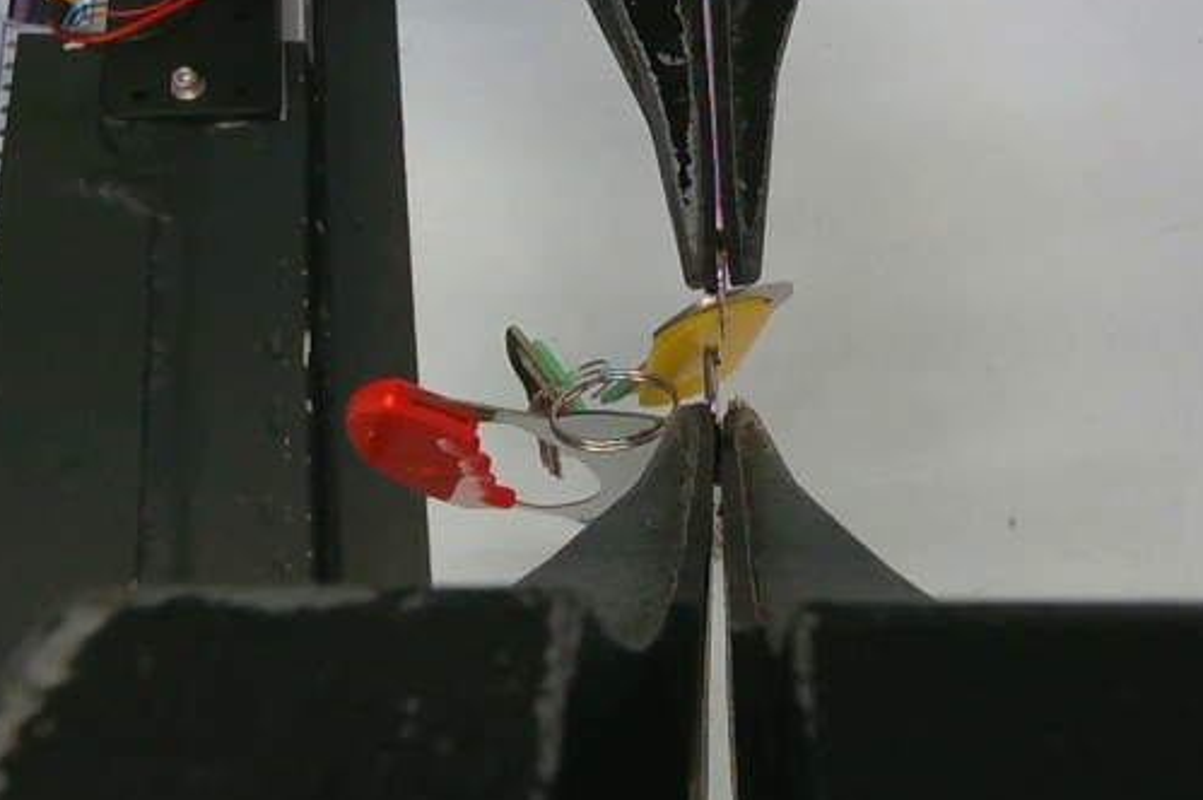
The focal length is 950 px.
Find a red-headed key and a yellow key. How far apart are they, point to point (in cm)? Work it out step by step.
Red-headed key: at (418, 434), depth ≈ 19.7 cm
Yellow key: at (681, 343), depth ≈ 18.1 cm
Offset across the image ≈ 5.9 cm
Depth offset = 19.7 − 18.1 = 1.6 cm
Distance = √(offset across the image² + depth offset²) = √(5.9² + 1.6²) = 6.1 cm
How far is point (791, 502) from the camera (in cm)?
10.1
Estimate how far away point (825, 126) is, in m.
0.48
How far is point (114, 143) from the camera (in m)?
0.40
